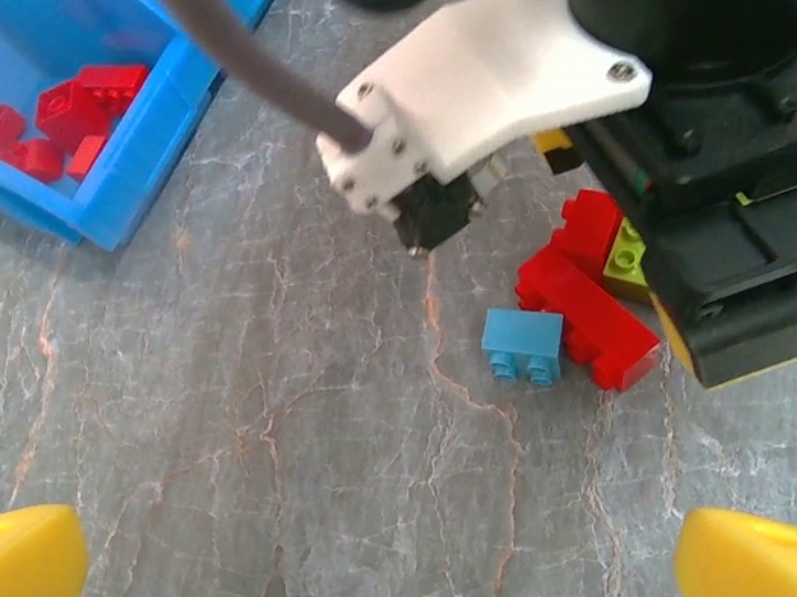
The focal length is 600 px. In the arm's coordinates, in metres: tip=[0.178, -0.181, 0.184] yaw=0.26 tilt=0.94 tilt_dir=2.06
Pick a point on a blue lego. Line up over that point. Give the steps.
Blue lego: at (521, 341)
Going straight down, the gripper lands at: (514, 577)
Gap right in the picture ~ 0.017 m
Gap up in the picture ~ 0.090 m
Picture right, in the arm's axes = (cos(yaw), sin(yaw)) = (cos(0.26), sin(0.26)) = (0.966, 0.257)
Picture up, in the arm's axes = (-sin(yaw), cos(yaw)) = (-0.257, 0.966)
Move = gap right * picture right + gap up * picture up = 0.017 * (0.966, 0.257) + 0.090 * (-0.257, 0.966) = (-0.007, 0.091) m
Target = tip + move = (0.178, -0.181) + (-0.007, 0.091) = (0.171, -0.090) m
Distance to move = sqrt((-0.007)**2 + 0.091**2) = 0.091 m
Lined up before moving (within 0.02 m)? 0.091 >= 0.02, so no
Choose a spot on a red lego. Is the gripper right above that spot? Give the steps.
Red lego: at (606, 337)
Going straight down, the gripper lands at: (514, 577)
Gap right in the picture ~ 0.050 m
Gap up in the picture ~ 0.086 m
Picture right, in the arm's axes = (cos(yaw), sin(yaw)) = (cos(0.26), sin(0.26)) = (0.966, 0.257)
Picture up, in the arm's axes = (-sin(yaw), cos(yaw)) = (-0.257, 0.966)
Move = gap right * picture right + gap up * picture up = 0.050 * (0.966, 0.257) + 0.086 * (-0.257, 0.966) = (0.026, 0.096) m
Target = tip + move = (0.178, -0.181) + (0.026, 0.096) = (0.204, -0.085) m
Distance to move = sqrt(0.026**2 + 0.096**2) = 0.099 m
Lined up (within 0.02 m)? 0.099 >= 0.02, so no
